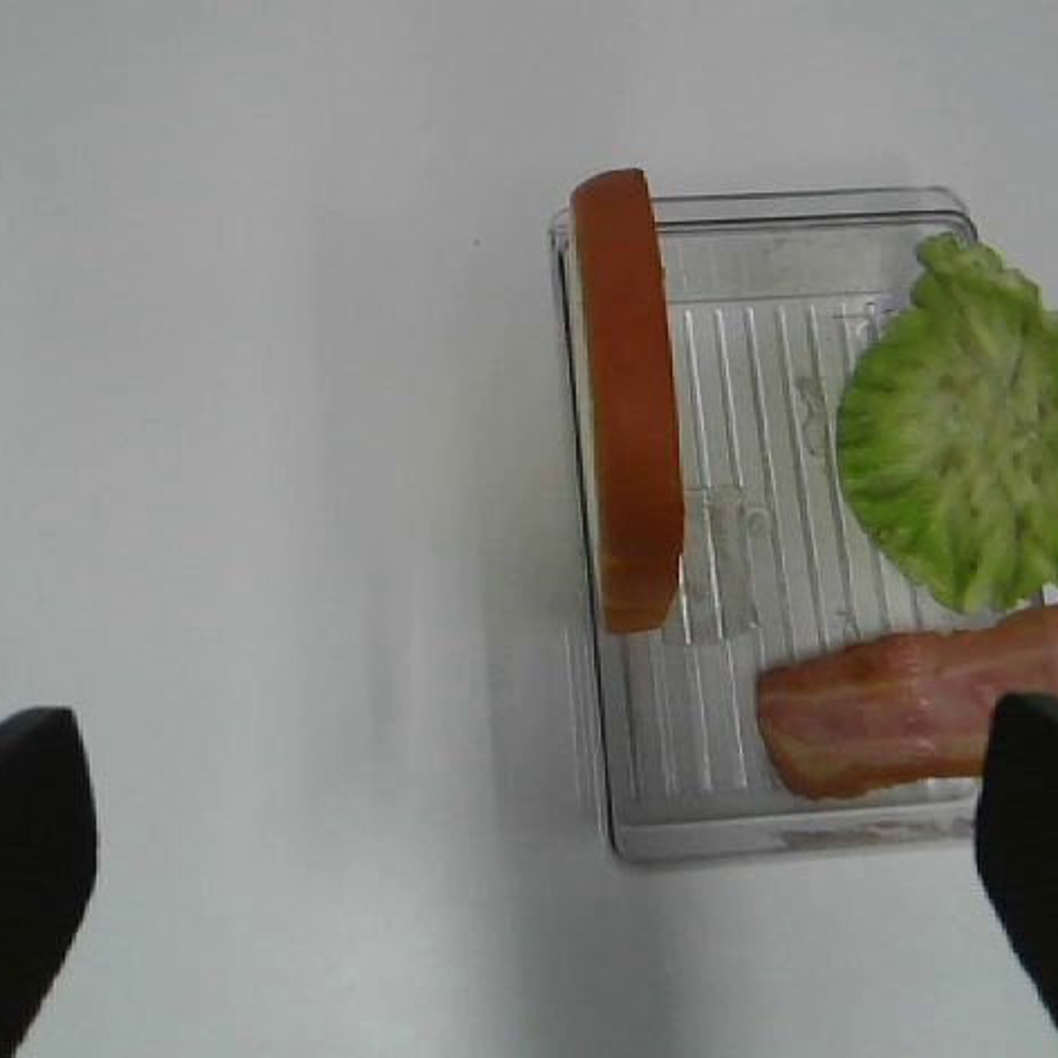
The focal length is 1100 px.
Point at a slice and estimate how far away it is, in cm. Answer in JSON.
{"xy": [617, 247], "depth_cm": 25.1}
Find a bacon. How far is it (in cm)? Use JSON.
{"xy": [861, 718], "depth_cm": 35.3}
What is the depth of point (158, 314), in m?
0.38
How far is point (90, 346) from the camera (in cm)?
37.0
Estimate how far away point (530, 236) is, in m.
0.39
